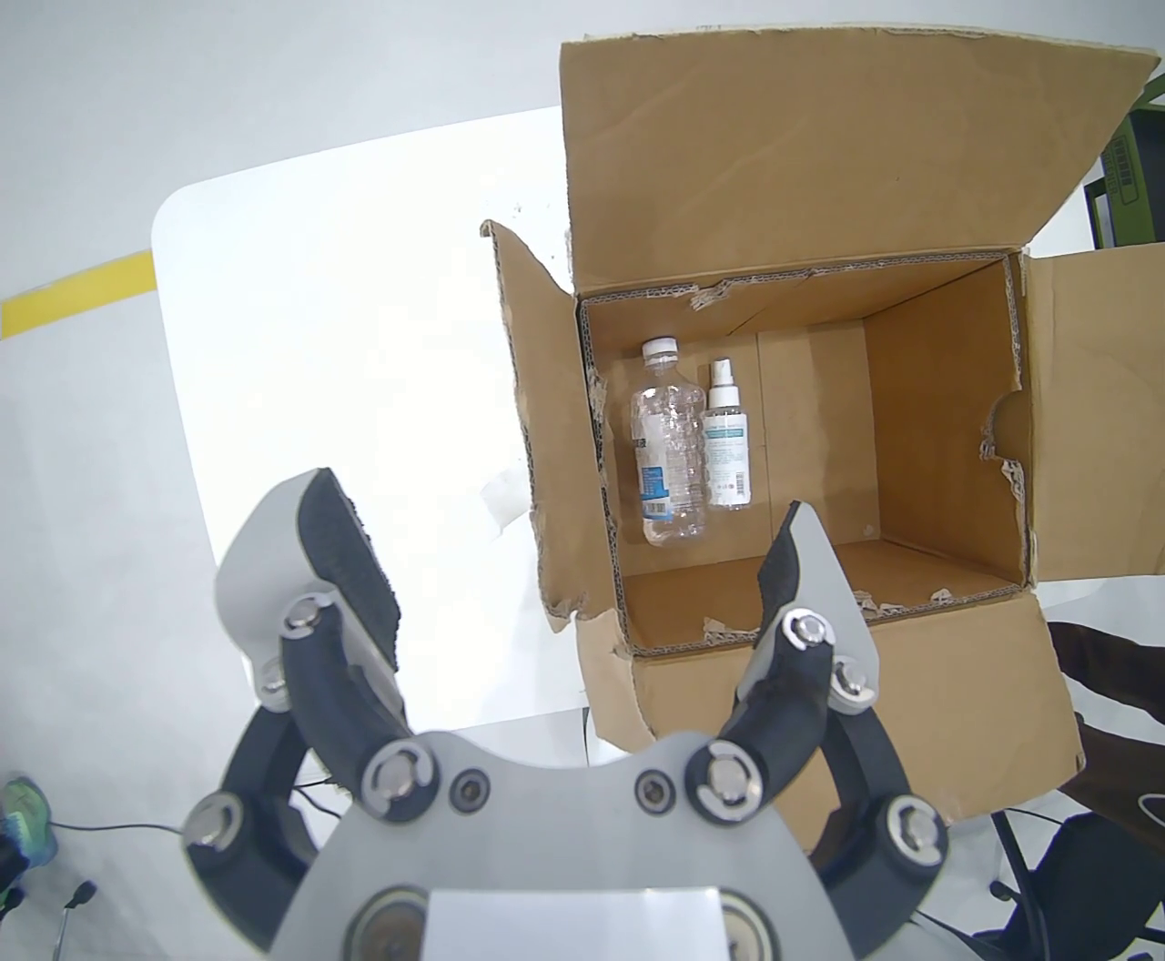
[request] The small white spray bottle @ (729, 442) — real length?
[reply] about 0.139 m
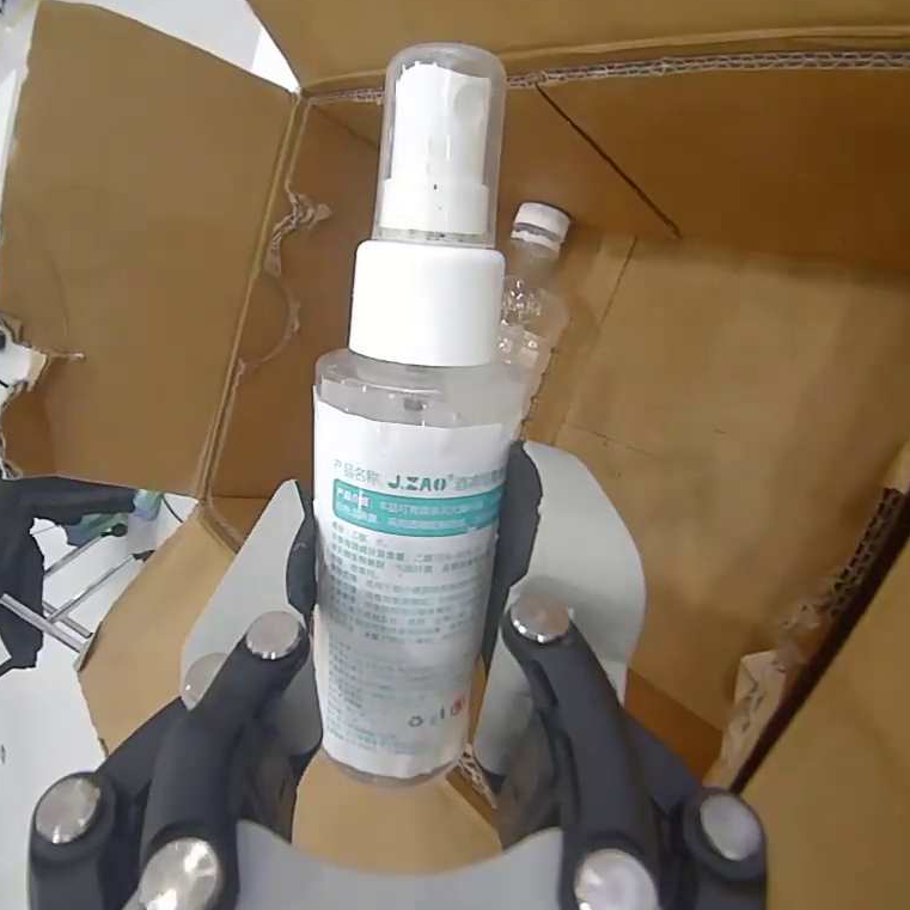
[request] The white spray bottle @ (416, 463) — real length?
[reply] about 0.142 m
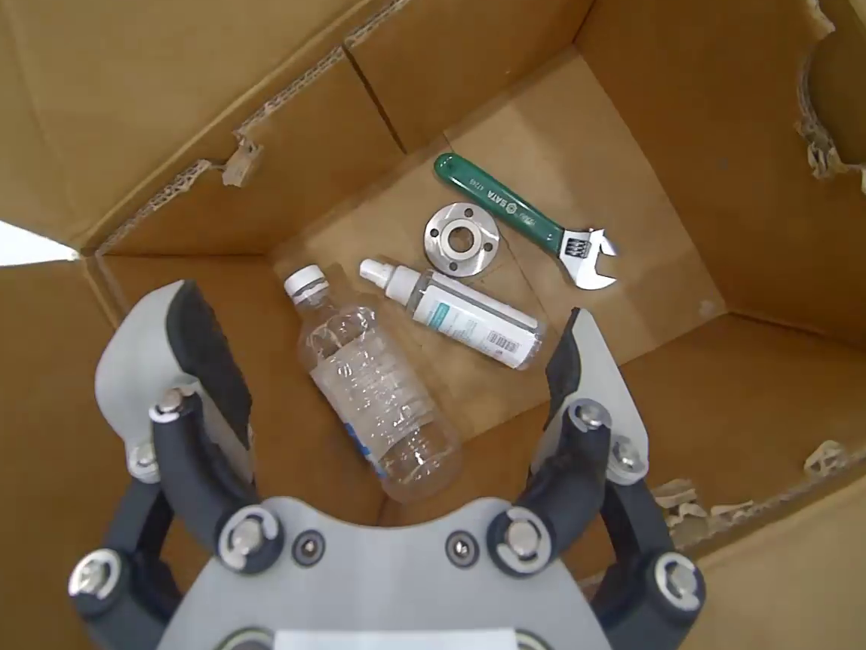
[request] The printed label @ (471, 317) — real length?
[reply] about 0.083 m
